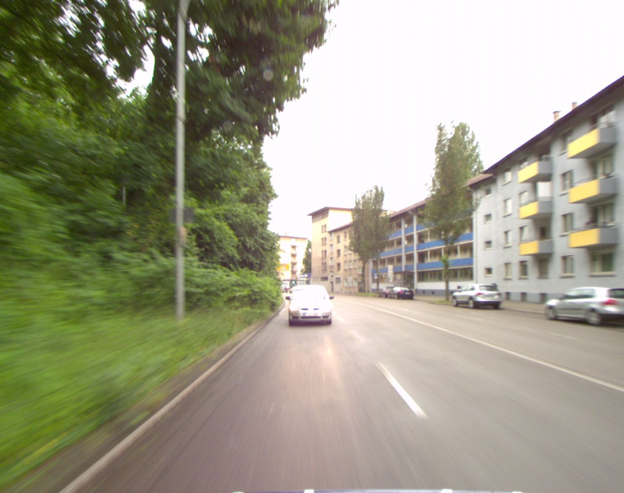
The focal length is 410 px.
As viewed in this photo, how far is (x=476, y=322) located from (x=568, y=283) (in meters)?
11.7

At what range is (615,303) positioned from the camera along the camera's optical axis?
14715mm

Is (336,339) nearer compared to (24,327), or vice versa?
(24,327)

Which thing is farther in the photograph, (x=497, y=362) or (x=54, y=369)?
(x=497, y=362)

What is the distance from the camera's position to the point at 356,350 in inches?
424

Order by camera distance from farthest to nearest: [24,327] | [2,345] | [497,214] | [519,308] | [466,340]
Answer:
[497,214] → [519,308] → [466,340] → [24,327] → [2,345]

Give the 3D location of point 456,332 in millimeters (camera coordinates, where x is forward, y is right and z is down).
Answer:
(14408, 5212, 3119)

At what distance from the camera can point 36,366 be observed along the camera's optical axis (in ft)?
14.4

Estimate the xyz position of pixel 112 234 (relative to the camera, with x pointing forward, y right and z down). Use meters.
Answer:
(12.13, -5.86, -0.31)

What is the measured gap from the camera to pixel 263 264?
2473 centimetres

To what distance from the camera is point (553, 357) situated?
371 inches

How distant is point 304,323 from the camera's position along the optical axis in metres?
15.0

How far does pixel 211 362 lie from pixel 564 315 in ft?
50.1

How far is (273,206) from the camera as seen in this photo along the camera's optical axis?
5521 centimetres

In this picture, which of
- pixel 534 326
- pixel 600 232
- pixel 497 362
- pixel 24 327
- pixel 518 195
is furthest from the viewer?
pixel 518 195

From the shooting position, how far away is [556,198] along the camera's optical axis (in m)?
28.1

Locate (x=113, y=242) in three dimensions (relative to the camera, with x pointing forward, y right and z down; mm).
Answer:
(12214, -5894, -57)

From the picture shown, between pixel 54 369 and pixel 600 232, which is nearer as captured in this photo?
pixel 54 369

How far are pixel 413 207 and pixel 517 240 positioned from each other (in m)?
29.9

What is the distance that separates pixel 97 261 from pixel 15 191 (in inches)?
120

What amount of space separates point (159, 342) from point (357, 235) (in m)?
58.1

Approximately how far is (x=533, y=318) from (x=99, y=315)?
2124cm

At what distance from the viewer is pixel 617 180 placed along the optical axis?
22.4 meters
